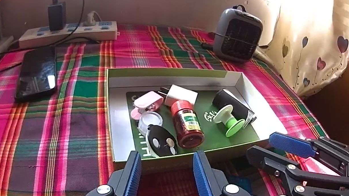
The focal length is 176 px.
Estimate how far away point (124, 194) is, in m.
0.075
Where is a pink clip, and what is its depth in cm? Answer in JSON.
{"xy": [145, 102], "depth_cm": 21.3}
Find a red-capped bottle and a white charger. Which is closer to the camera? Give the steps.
Red-capped bottle: at (188, 123), depth: about 19.2 cm
White charger: at (181, 95), depth: about 24.1 cm
Comparison: 19.2 < 24.1
Closer to the camera: red-capped bottle
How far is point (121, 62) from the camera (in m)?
0.311
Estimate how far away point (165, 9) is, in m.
0.465
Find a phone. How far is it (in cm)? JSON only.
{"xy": [37, 72], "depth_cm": 23.7}
